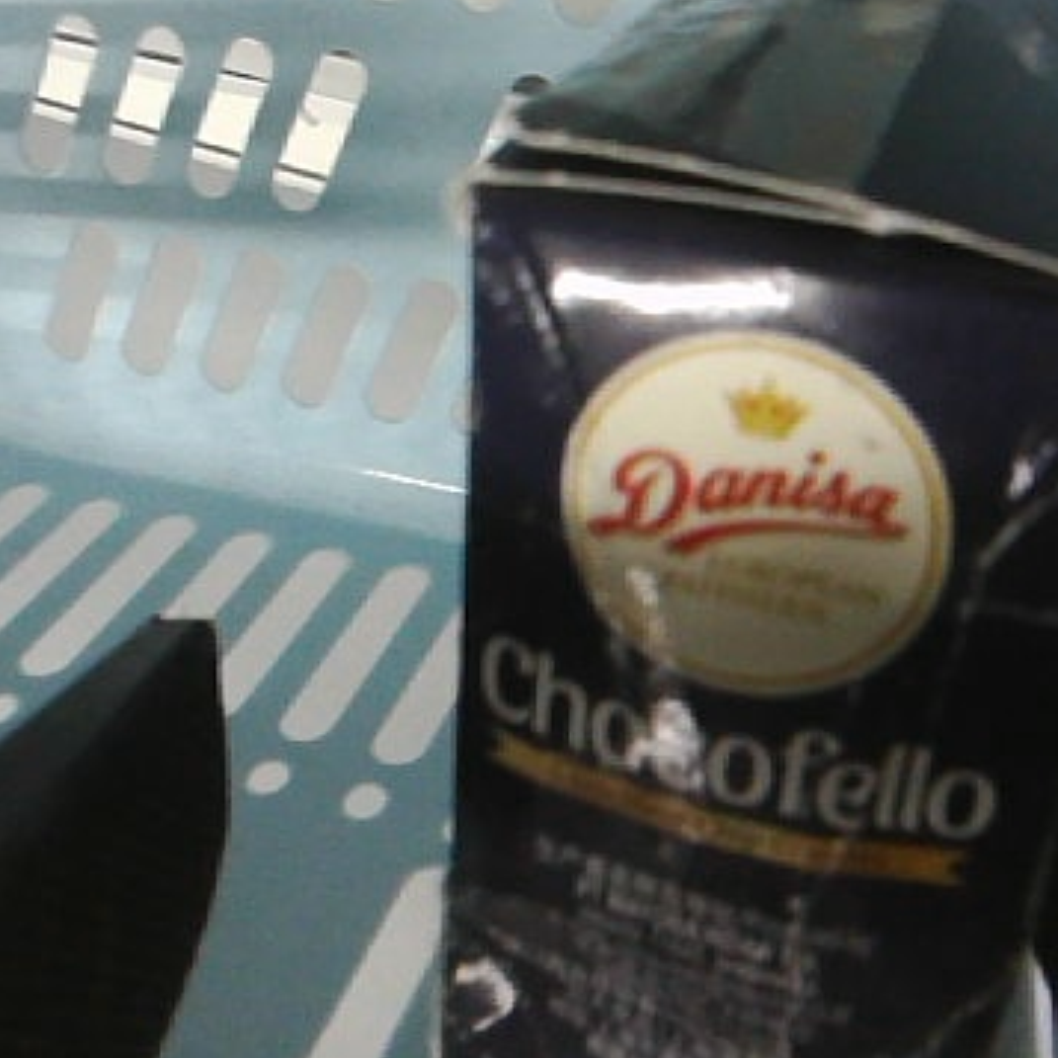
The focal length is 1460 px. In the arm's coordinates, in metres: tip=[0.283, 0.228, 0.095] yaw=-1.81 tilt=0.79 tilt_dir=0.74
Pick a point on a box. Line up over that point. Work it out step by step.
Box: pixel (837, 309)
Going straight down, the gripper lands at: (610, 722)
Offset right in the image ≈ 0.038 m
Offset up in the image ≈ 0.031 m
Image right, in the arm's axes = (cos(yaw), sin(yaw)) = (cos(-1.81), sin(-1.81)) = (-0.237, -0.972)
Image up, in the arm's axes = (-sin(yaw), cos(yaw)) = (0.972, -0.237)
Move = offset right × image right + offset up × image up = 0.038 × (-0.237, -0.972) + 0.031 × (0.972, -0.237) = (0.021, -0.044) m
Goal = tip + move = (0.283, 0.228) + (0.021, -0.044) = (0.304, 0.184) m
Length of the move = √(0.021² + (-0.044)²) = 0.049 m
Lined up to begin with (within 0.02 m)? 0.049 ≥ 0.02, so no
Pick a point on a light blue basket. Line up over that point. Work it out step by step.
Light blue basket: pixel (99, 22)
Going straight down, the gripper lands at: (610, 722)
Offset right in the image ≈ -0.163 m
Offset up in the image ≈ 0.095 m
Image right, in the arm's axes = (cos(yaw), sin(yaw)) = (cos(-1.81), sin(-1.81)) = (-0.237, -0.972)
Image up, in the arm's axes = (-sin(yaw), cos(yaw)) = (0.972, -0.237)
Move = offset right × image right + offset up × image up = -0.163 × (-0.237, -0.972) + 0.095 × (0.972, -0.237) = (0.131, 0.136) m
Goal = tip + move = (0.283, 0.228) + (0.131, 0.136) = (0.414, 0.364) m
Length of the move = √(0.131² + 0.136²) = 0.189 m
Lined up to begin with (within 0.02 m)? 0.189 ≥ 0.02, so no
